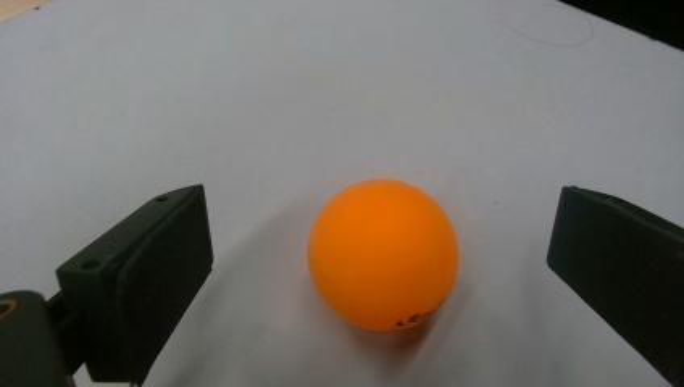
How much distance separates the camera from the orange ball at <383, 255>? Approx. 8.1 cm.
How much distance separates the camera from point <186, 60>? Approx. 15.7 cm.
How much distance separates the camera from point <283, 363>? Approx. 9.8 cm.
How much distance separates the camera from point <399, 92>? Approx. 15.6 cm.
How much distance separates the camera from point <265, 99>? Approx. 14.8 cm.
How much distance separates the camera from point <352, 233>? Approx. 8.4 cm.
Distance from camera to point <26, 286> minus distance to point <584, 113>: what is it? Approx. -5.3 cm.
